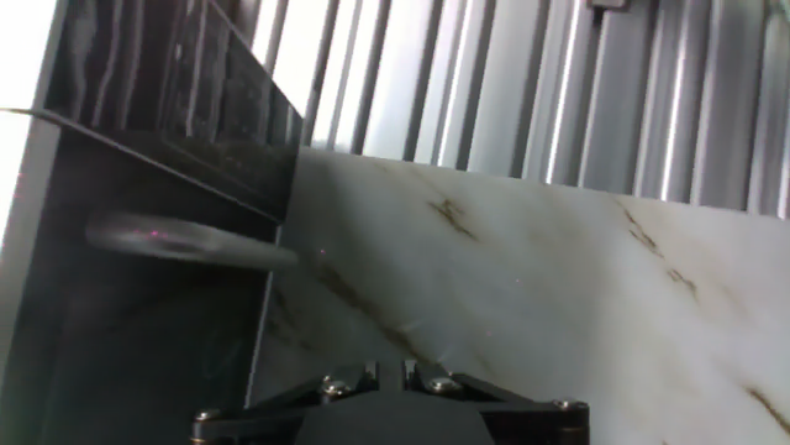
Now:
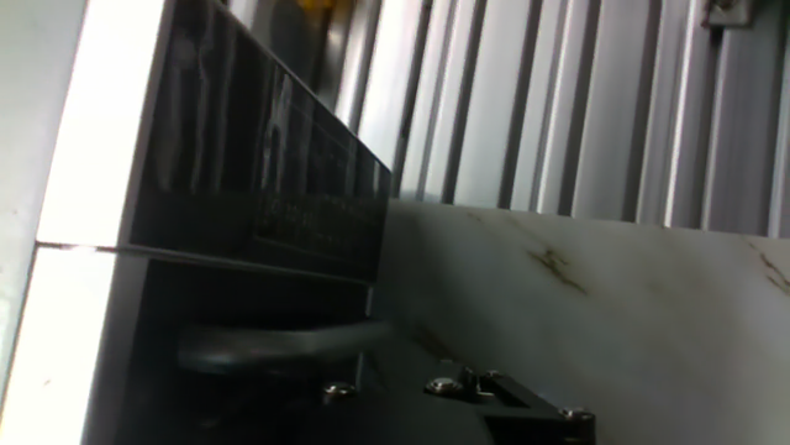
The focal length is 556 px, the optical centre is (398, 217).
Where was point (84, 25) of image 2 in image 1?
out of view
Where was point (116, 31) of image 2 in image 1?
out of view
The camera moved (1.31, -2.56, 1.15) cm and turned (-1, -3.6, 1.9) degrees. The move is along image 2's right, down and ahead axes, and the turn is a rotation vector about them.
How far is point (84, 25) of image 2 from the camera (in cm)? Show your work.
In image 1: out of view, so can't triangulate
Depth ≈ 15.1 cm
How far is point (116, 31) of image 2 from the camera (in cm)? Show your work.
In image 1: out of view, so can't triangulate
Depth ≈ 14.8 cm
